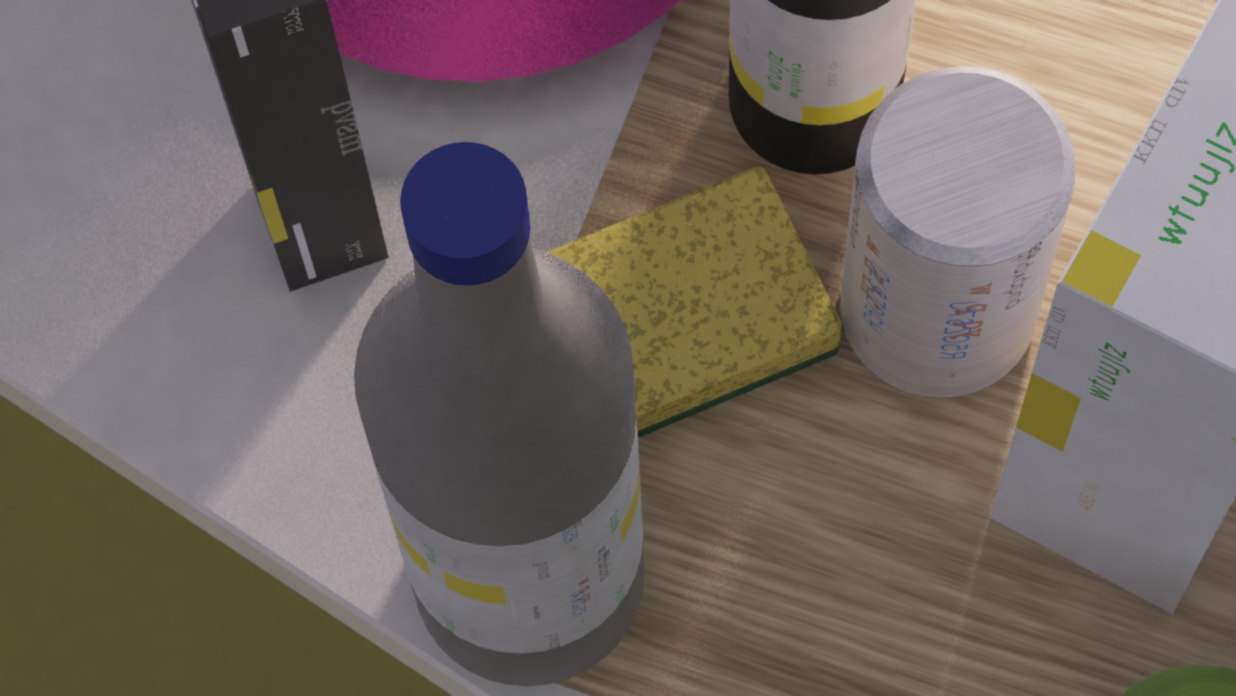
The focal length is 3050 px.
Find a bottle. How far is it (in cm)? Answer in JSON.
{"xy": [503, 431], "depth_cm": 79.3}
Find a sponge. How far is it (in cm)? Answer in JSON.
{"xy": [710, 297], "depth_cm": 100.8}
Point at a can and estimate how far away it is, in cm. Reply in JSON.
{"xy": [953, 230], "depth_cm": 90.9}
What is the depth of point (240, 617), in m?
1.94
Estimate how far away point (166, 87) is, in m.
1.07
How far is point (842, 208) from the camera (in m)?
1.04
